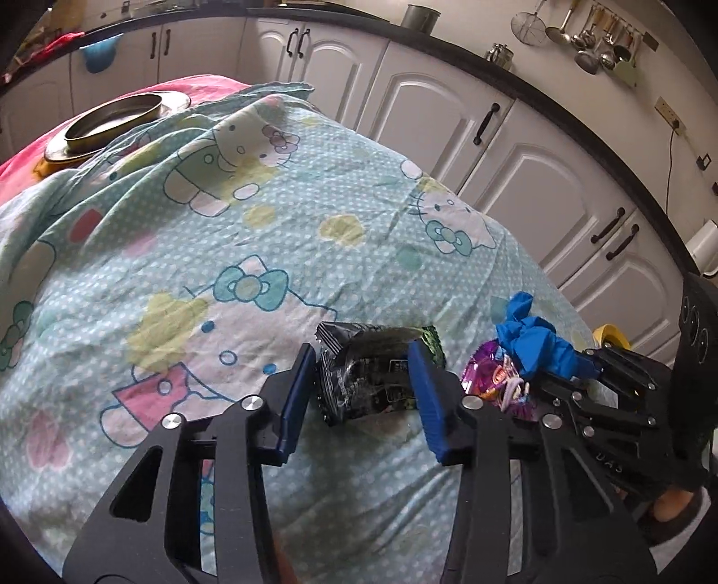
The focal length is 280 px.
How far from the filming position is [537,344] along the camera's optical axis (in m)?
0.136

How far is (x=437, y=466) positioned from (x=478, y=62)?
0.747 m

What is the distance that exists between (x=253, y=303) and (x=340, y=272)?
0.052 m

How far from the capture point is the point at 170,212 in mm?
140

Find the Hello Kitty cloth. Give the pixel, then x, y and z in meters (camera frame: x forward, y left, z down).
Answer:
(269,234), at (0.158, 0.053, -0.031)

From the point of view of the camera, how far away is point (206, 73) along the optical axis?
83.2 centimetres

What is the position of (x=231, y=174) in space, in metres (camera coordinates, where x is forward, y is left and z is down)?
(0.175, 0.092, -0.081)

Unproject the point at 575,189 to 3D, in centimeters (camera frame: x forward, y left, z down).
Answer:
(47.2, -51.2, -22.7)

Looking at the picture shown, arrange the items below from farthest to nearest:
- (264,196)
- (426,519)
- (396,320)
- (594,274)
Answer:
(594,274), (264,196), (396,320), (426,519)

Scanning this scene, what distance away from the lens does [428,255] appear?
7.52 inches

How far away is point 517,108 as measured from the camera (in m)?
0.467

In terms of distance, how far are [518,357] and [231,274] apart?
0.548ft

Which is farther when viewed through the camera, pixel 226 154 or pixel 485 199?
pixel 485 199

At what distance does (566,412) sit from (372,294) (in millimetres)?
135

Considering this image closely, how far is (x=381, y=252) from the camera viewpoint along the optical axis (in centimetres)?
17.7

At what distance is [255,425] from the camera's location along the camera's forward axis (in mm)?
70

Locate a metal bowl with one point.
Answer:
(112, 117)

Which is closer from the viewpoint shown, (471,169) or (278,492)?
(278,492)

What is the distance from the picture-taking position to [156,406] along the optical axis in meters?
0.083
